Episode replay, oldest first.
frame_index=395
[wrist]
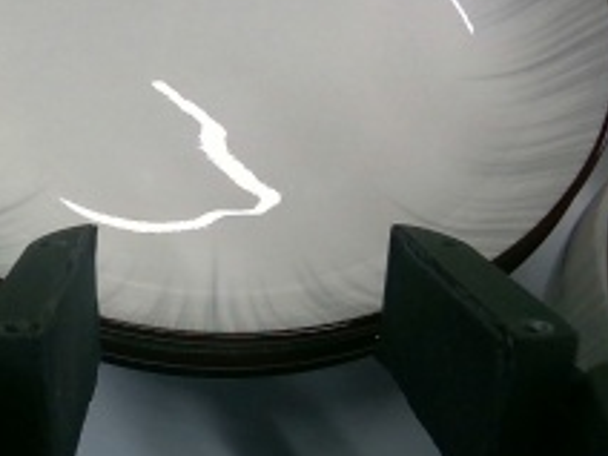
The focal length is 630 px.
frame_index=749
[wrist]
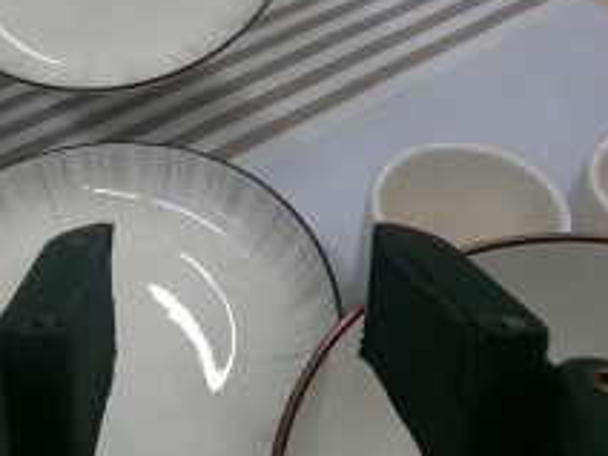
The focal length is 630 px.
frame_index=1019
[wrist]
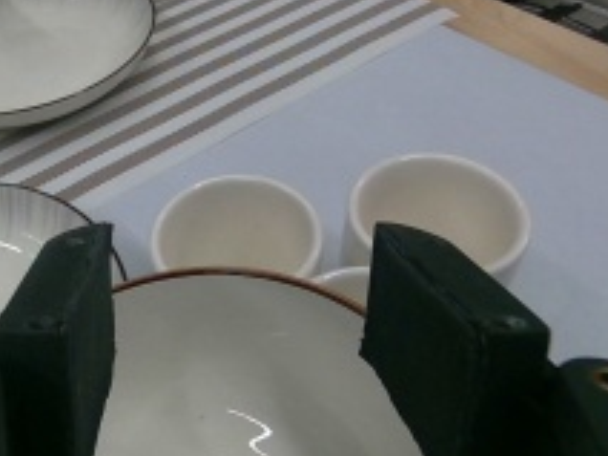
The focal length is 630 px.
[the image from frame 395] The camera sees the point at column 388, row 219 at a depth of 161 mm.
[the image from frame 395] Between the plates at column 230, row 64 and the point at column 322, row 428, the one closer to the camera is the point at column 322, row 428.
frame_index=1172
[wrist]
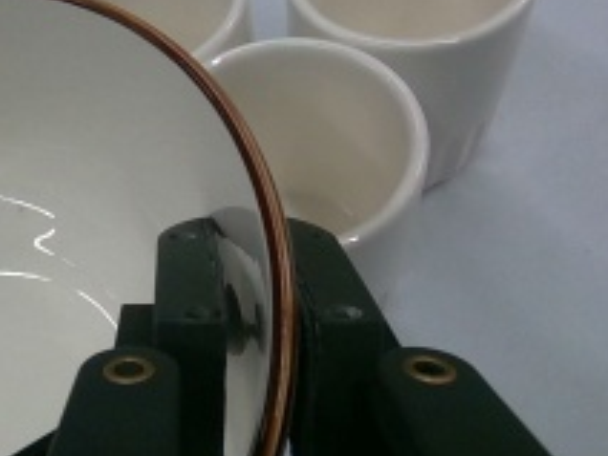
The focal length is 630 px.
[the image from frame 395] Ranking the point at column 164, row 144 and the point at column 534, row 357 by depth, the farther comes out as the point at column 164, row 144.
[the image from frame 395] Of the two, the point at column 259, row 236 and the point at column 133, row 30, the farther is the point at column 133, row 30.
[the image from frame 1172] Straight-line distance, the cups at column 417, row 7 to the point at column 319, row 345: 159 mm.
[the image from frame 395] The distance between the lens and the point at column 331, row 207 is 164 mm.
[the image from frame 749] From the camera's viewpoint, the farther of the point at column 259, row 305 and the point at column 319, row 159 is the point at column 319, row 159.
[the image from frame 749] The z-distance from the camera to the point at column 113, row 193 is 271 mm.
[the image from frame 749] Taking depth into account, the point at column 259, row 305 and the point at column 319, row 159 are 109 mm apart.
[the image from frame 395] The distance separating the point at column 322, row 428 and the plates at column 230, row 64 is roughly 106 mm.
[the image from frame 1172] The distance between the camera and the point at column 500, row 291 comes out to 197 mm.
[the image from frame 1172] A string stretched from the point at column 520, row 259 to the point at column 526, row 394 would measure 41 mm.
